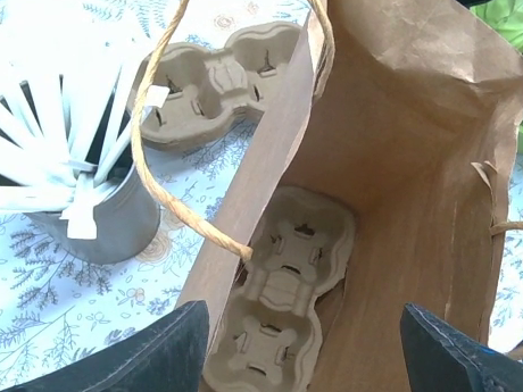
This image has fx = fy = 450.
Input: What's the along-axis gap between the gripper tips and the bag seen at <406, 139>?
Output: about 0.179 m
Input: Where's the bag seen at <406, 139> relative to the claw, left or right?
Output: right
